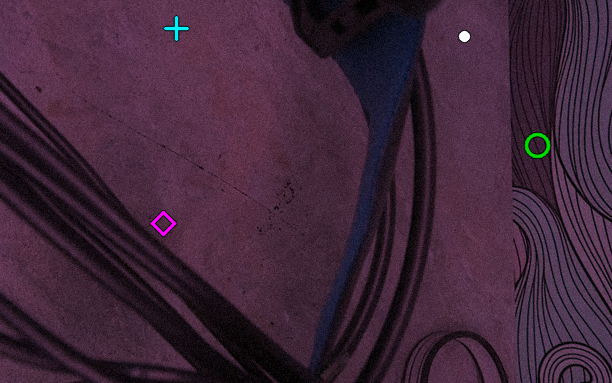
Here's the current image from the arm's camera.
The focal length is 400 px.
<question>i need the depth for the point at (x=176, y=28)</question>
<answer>Around 348 millimetres.</answer>
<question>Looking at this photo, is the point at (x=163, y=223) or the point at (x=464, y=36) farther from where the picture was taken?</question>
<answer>That's the point at (x=464, y=36).</answer>
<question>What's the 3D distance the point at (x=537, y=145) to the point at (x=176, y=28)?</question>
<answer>Close to 558 millimetres.</answer>
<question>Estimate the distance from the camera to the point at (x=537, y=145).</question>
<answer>Approximately 640 millimetres.</answer>
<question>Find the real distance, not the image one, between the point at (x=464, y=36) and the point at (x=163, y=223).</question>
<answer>That's roughly 495 millimetres.</answer>
